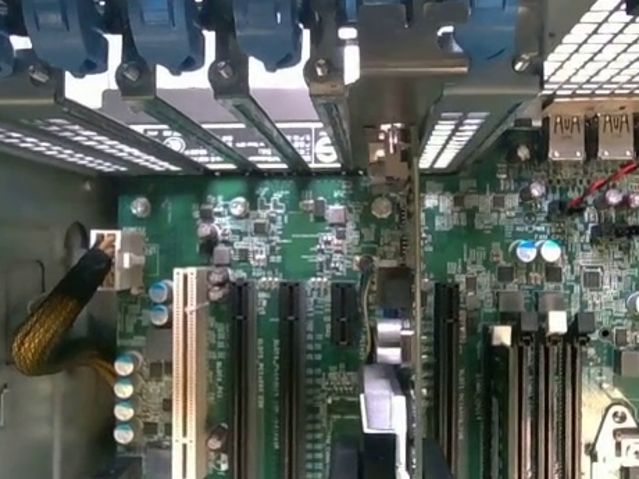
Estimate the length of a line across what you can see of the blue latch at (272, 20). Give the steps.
Physical size ≈ 1.2 cm
Opposite edges: (236, 24), (298, 18)
Apparent size = sqrt((298 - 236)^2 + (24 - 18)^2) = 62 px
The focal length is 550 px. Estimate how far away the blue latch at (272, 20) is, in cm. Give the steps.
Distance = focal length * physical size / apparent size = 550 * 1.2 / 62 = 10.6 cm
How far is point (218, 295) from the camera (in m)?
0.216
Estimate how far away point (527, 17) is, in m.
0.111
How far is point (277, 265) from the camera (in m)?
0.224
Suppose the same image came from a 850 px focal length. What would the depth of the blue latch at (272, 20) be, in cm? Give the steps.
Distance = focal length * physical size / apparent size = 850 * 1.2 / 62 = 16.5 cm
